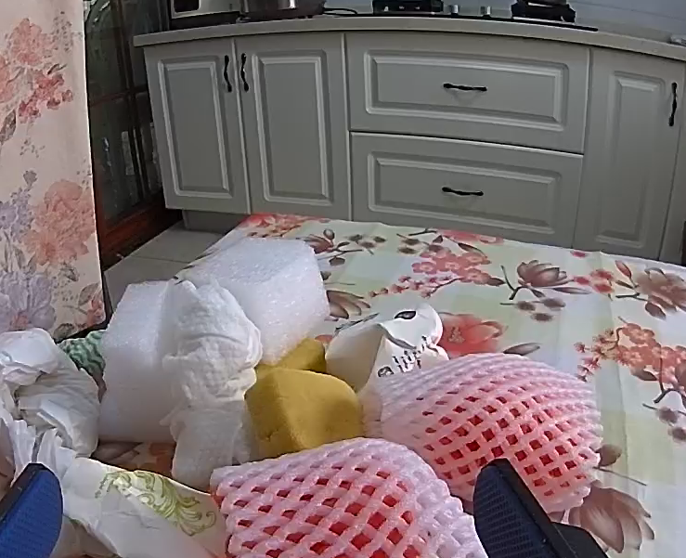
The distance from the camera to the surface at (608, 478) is 10.9 inches.
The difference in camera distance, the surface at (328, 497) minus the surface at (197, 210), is -77.5 inches.
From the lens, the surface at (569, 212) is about 65.2 inches away.
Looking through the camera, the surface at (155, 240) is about 84.9 inches away.
